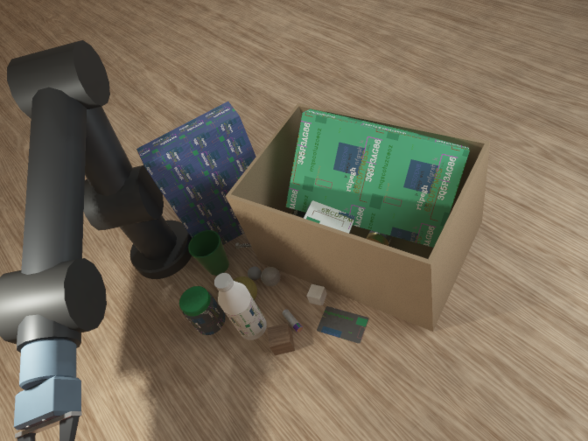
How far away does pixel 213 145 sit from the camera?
3.010ft

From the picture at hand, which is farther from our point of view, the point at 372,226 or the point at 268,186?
the point at 268,186

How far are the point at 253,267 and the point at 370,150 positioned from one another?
1.120 feet

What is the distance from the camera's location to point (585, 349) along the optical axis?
796 mm

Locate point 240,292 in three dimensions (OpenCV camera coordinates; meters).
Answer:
(-0.092, 0.124, 0.848)

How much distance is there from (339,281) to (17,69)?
64.8cm

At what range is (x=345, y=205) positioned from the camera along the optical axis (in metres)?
0.917

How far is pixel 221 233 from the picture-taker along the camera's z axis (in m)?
1.078

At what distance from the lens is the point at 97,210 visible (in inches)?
36.76

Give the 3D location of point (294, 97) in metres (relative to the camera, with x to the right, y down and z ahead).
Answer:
(0.001, -0.342, 1.373)

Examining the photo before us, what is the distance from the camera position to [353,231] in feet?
3.419

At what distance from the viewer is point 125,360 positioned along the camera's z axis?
98.1 cm

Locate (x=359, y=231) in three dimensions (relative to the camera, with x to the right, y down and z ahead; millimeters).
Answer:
(137, 23, 1038)

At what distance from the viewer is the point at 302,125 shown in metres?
0.891

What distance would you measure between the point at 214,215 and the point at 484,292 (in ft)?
1.795

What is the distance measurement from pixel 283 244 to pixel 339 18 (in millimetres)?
960

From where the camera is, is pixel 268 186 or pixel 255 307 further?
pixel 268 186

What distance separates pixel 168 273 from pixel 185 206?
0.583ft

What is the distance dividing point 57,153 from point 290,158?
0.446 meters

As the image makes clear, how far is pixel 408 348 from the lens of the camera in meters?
0.864
